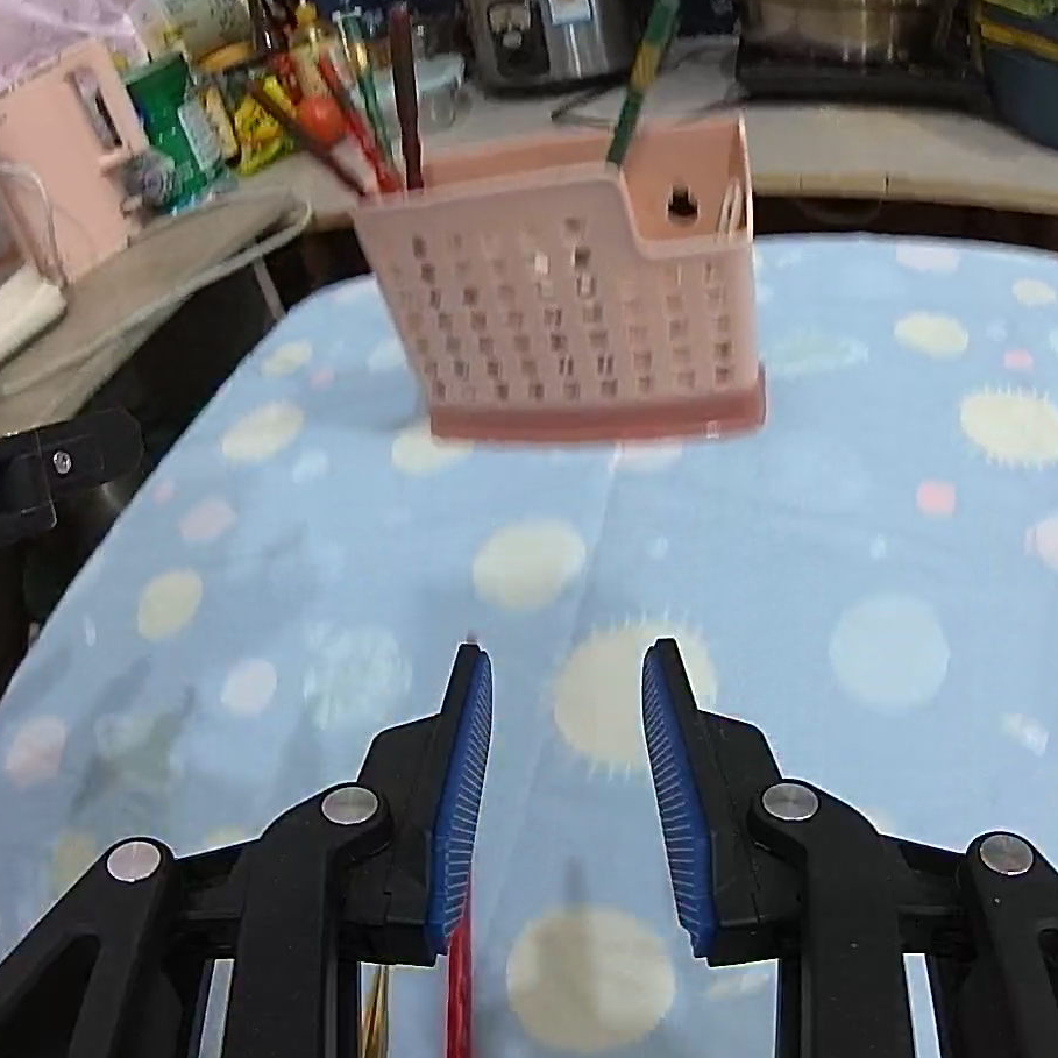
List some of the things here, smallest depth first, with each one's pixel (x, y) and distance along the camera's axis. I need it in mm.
1. pink plastic basket: [538, 289]; 320 mm
2. green can: [175, 122]; 703 mm
3. white plastic container: [440, 80]; 753 mm

